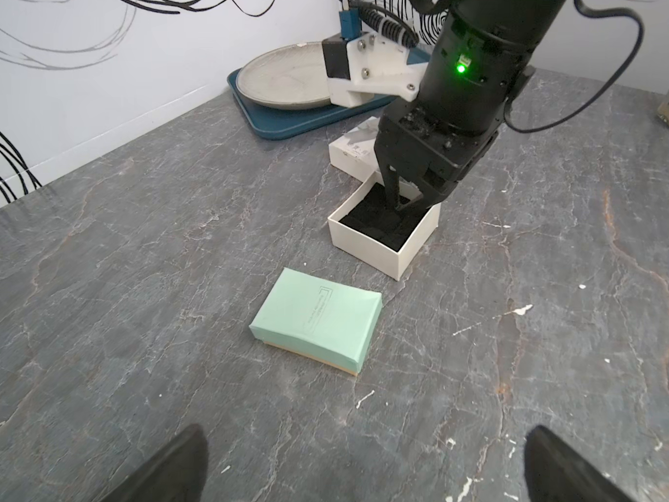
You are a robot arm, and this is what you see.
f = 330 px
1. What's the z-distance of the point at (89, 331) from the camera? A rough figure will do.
11 inches.
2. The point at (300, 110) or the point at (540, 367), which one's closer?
The point at (540, 367).
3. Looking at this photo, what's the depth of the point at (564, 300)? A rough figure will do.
9 inches.
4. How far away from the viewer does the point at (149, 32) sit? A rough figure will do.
19 inches.
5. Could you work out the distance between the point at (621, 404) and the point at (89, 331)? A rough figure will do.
15 inches.
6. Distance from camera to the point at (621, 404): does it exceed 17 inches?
No.
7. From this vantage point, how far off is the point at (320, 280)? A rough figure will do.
10 inches.
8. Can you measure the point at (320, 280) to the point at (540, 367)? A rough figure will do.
6 inches.
